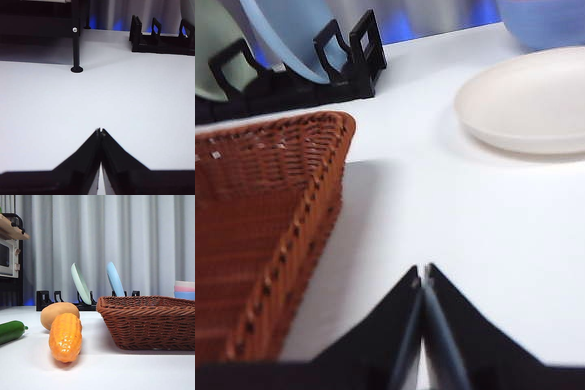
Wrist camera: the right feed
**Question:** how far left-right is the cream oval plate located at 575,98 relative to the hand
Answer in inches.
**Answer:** Right 5.8 in.

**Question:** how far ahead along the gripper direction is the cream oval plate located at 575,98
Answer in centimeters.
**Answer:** 33.8 cm.

